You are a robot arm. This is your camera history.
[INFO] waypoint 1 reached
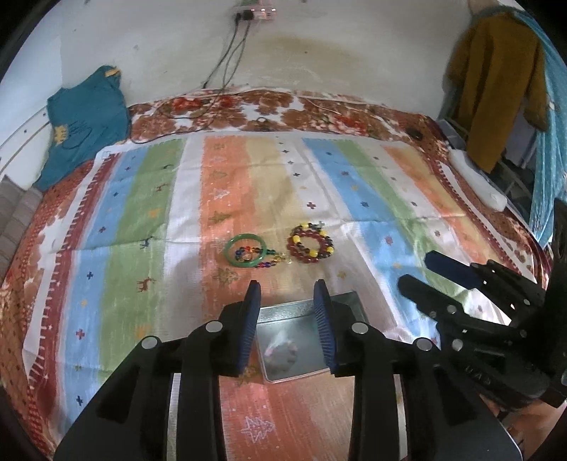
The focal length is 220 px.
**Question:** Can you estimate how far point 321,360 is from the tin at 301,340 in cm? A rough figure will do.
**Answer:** 4 cm

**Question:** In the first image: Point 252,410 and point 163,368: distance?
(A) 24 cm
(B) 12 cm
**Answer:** A

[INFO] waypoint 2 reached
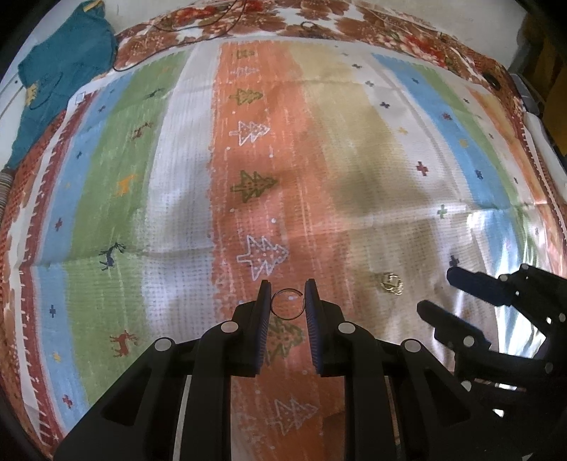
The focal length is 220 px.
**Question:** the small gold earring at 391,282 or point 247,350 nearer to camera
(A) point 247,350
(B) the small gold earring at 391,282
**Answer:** A

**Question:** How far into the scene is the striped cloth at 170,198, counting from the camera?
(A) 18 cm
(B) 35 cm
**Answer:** A

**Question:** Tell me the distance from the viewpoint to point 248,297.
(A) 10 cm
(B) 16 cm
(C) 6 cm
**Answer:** B

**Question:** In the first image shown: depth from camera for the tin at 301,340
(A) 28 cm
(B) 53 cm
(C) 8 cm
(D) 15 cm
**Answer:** A

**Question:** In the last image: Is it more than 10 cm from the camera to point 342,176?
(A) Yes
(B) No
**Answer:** A

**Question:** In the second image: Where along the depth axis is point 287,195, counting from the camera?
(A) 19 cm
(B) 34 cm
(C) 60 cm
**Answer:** A

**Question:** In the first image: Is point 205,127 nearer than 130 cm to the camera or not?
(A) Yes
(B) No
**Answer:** A

